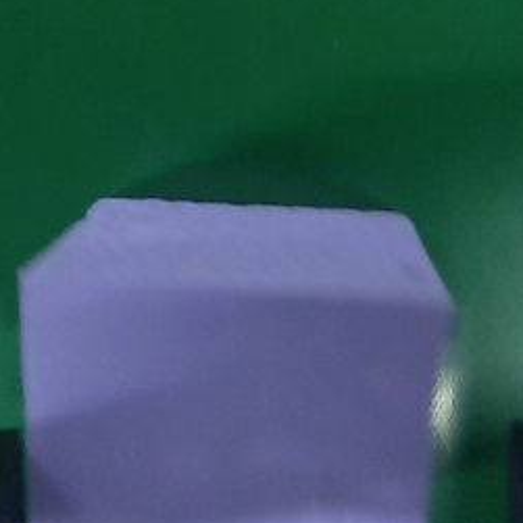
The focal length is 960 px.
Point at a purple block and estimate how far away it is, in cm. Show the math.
Position in the image: (234, 359)
Edge pixels: (28, 409), (428, 409)
Apparent span = 428 - 28 = 400 px
Physical span ≈ 5.8 cm
Distance from the camera = focal length × physical span / apparent span = 960 × 5.8 / 400 = 13.9 cm
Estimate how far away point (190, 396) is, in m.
0.141
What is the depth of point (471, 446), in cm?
19.0
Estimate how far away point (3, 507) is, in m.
0.138
